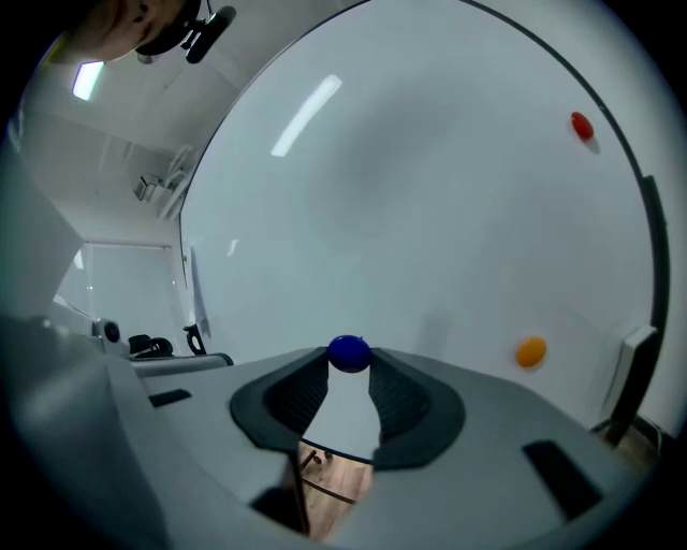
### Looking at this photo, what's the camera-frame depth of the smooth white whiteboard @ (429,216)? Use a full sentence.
The distance from the camera to the smooth white whiteboard @ (429,216) is 12.5 cm.

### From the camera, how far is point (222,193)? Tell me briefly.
The camera sees point (222,193) at a depth of 29.4 cm.

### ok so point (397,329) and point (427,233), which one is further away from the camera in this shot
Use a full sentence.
Comparing how far point (397,329) and point (427,233) are from the camera, the farther is point (397,329).

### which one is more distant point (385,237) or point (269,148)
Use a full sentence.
Given point (385,237) and point (269,148), the farther one from the lens is point (269,148).

